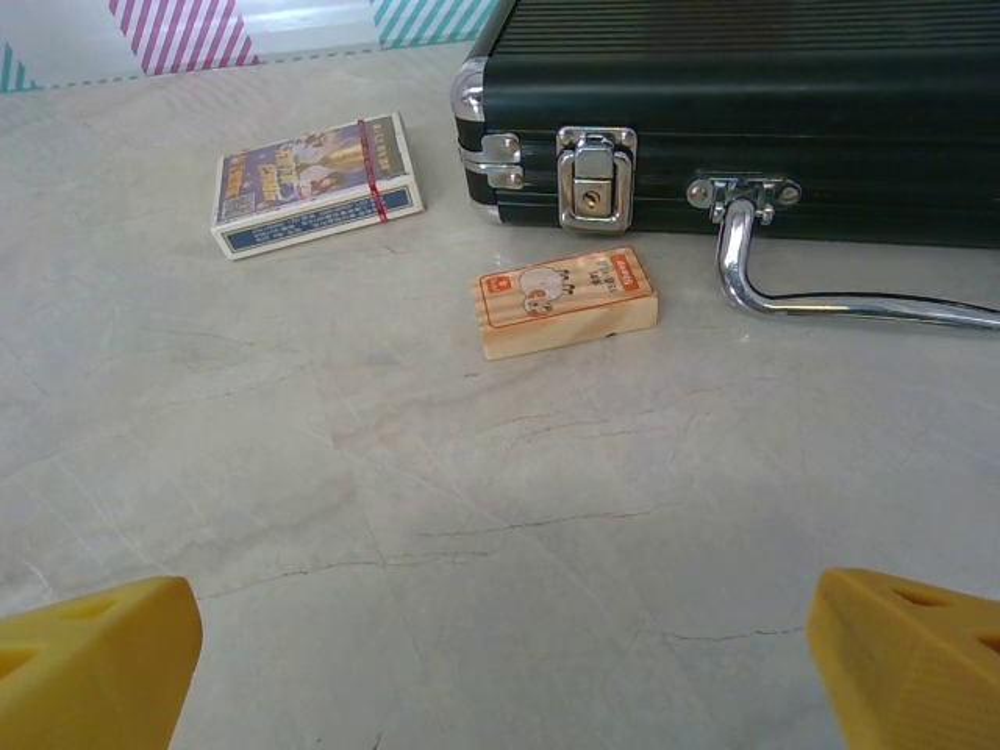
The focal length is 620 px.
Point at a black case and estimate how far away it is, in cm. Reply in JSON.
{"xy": [750, 110], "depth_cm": 18.4}
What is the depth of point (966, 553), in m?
0.153
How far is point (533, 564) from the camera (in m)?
0.166
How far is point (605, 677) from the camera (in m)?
0.146
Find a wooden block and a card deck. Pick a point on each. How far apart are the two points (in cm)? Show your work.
Wooden block: at (566, 302), depth: about 20.5 cm
Card deck: at (316, 183), depth: about 26.3 cm
Offset in the image plane: about 11.6 cm
Depth offset = 26.3 - 20.5 = 5.8 cm
Total distance = sqrt(offset in the image plane^2 + depth offset^2) = sqrt(11.6^2 + 5.8^2) = 13.0 cm
